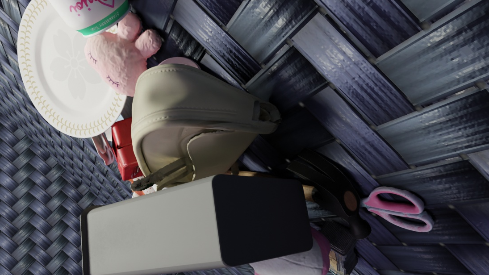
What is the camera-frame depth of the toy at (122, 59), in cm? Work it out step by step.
Edge pixels: (154, 30), (108, 85)
Actual size across the view ≈ 10.0 cm
Size in the image = √((154 − 108)² + (85 − 30)²) = 72 px
Focal length ≈ 410 px
Depth = focal length × actual size ÷ size in the image = 410 × 10.0 ÷ 72 = 56.9 cm
